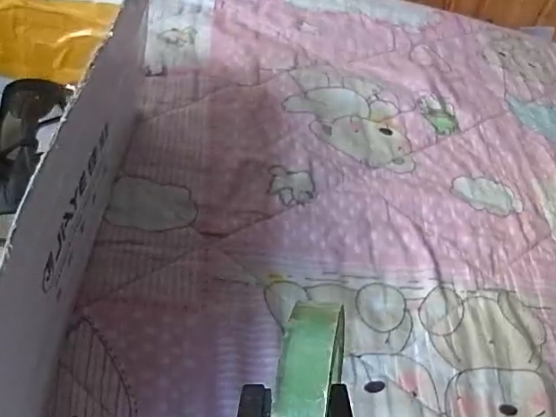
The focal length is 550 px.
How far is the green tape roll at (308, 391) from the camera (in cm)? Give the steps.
Actual span ≈ 1.0 cm
Opposite edges: (272, 404), (326, 412)
Apparent span = √((326 − 272)² + (412 − 404)²) = 55 px
Distance from the camera = focal length × actual span / apparent span = 550 × 1.0 / 55 = 10.0 cm
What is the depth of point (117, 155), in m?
0.335
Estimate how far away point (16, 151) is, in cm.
32.2
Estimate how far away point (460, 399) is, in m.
0.308
